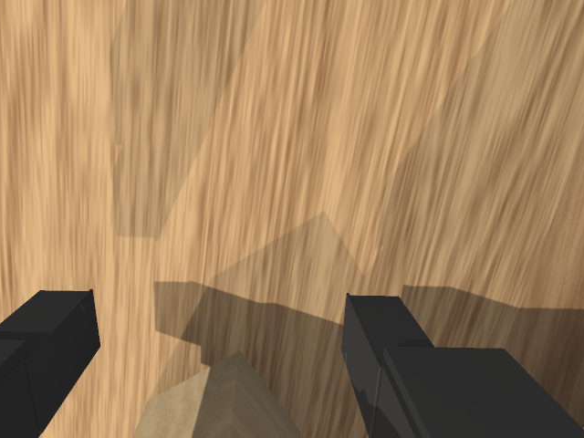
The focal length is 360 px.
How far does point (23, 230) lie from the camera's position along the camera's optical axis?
0.100 m

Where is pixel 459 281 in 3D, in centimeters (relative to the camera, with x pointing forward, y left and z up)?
(11.3, -4.9, -1.9)

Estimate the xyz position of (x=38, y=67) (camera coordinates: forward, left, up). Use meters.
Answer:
(0.089, 0.066, 0.039)

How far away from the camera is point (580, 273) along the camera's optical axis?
0.115 meters

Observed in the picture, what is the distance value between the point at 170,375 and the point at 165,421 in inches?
0.62

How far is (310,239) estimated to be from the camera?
10.6cm

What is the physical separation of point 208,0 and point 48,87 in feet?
0.156

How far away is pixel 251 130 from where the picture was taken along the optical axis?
0.097 m

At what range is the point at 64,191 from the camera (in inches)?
3.85

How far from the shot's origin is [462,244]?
0.110 metres

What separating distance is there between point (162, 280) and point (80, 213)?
31 millimetres

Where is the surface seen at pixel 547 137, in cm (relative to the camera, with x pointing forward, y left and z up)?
(10.3, -6.7, 2.2)

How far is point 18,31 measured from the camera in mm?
86

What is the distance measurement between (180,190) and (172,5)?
0.046 meters

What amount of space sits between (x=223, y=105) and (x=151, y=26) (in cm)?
2.6

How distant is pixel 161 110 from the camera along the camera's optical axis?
0.308 feet

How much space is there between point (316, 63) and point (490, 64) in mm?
44

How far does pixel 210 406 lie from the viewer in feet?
0.320
